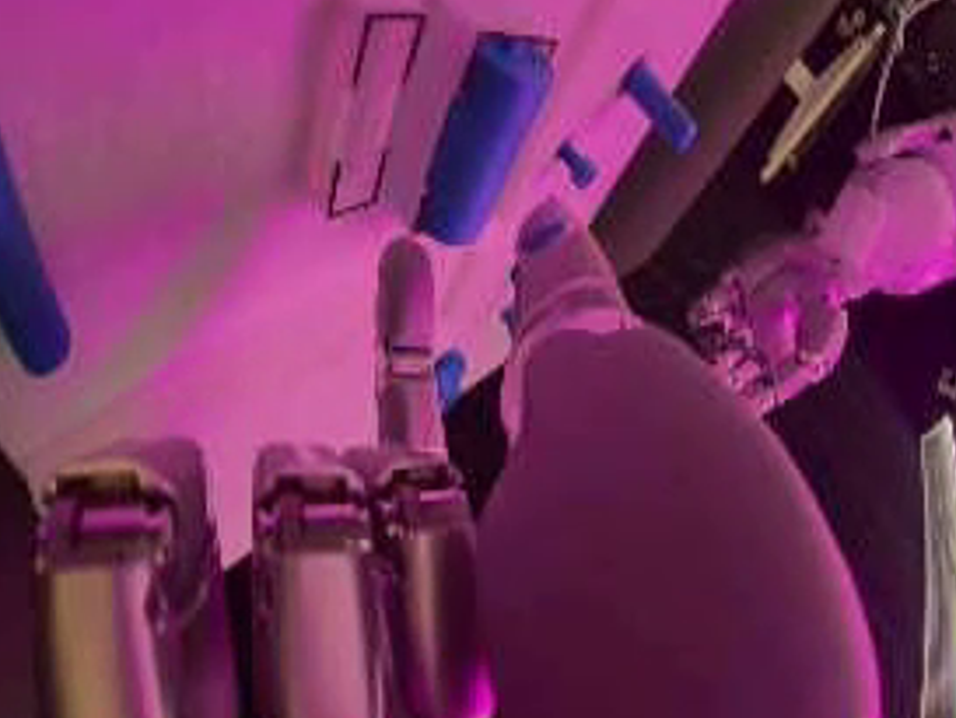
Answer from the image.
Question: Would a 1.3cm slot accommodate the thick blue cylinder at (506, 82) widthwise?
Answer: No

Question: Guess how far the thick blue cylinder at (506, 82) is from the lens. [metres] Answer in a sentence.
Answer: The thick blue cylinder at (506, 82) sits 0.12m from the camera.

